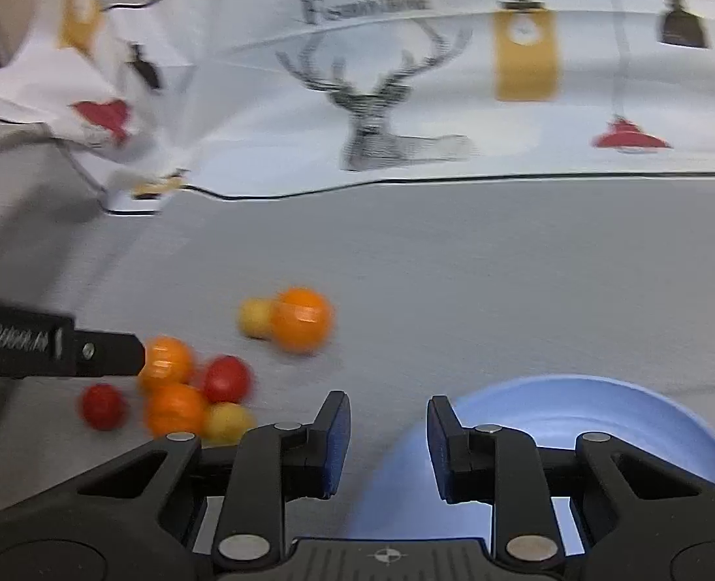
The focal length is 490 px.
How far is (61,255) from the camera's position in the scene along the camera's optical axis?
382 mm

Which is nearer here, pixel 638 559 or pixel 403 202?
pixel 638 559

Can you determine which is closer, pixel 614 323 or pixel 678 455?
pixel 678 455

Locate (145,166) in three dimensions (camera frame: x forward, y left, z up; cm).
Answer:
(48.6, 23.3, 13.4)

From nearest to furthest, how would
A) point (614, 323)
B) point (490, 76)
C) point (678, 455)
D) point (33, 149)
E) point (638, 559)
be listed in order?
point (638, 559), point (678, 455), point (614, 323), point (33, 149), point (490, 76)

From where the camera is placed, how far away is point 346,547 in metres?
0.058

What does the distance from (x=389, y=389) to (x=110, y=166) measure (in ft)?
1.148

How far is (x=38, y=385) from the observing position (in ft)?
1.001

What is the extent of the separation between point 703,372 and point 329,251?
10.58 inches

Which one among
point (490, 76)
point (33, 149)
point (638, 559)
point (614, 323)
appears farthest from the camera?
point (490, 76)

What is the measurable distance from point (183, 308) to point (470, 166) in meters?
0.260

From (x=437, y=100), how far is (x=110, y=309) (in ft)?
1.148

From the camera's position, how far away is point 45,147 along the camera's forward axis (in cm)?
34.9

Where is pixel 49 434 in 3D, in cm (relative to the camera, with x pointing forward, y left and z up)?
(27.6, 21.2, -9.7)

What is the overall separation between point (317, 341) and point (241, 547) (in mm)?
230

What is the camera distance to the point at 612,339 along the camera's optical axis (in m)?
0.265

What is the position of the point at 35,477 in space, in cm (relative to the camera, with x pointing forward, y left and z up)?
(25.1, 21.3, -12.0)

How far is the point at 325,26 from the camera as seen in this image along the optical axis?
1.456 feet

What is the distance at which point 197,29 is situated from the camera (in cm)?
45.1

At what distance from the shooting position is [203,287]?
354 millimetres

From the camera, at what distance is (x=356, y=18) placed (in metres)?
0.437

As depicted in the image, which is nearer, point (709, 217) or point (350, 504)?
point (350, 504)

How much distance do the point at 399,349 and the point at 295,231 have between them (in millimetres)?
142
